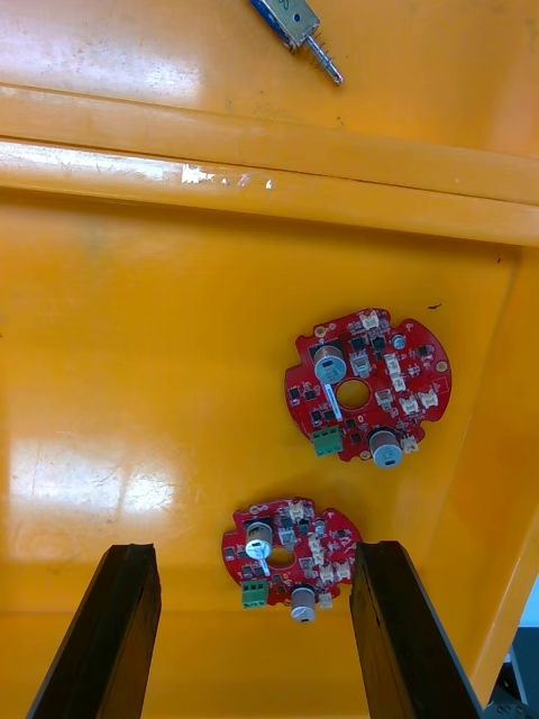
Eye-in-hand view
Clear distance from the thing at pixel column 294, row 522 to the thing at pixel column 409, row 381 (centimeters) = 3.4
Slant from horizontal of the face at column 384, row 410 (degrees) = 25
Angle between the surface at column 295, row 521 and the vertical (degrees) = 80
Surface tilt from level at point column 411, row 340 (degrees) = 1
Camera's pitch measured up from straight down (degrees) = 22
